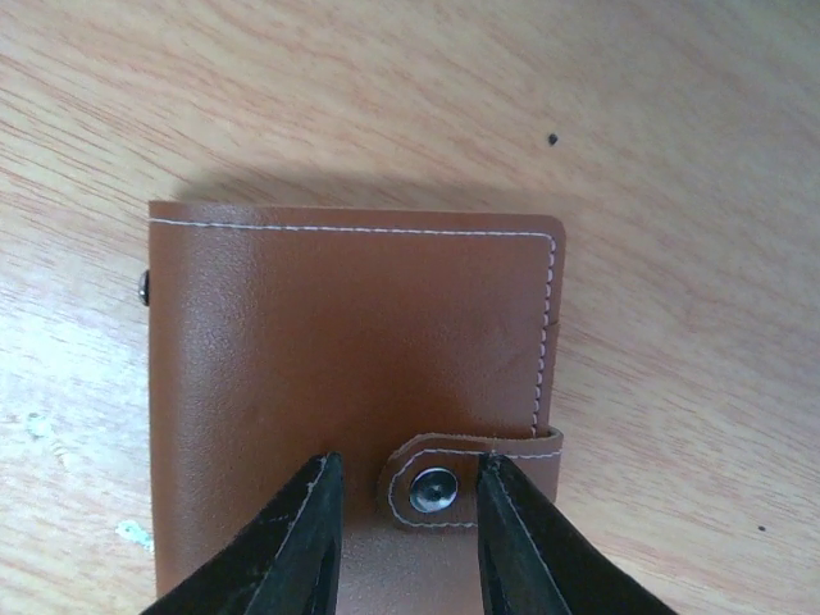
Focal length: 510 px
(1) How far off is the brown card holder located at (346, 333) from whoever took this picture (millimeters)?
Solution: about 91mm
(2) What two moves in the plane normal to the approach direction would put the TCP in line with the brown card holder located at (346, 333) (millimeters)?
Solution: left 11mm, up 28mm
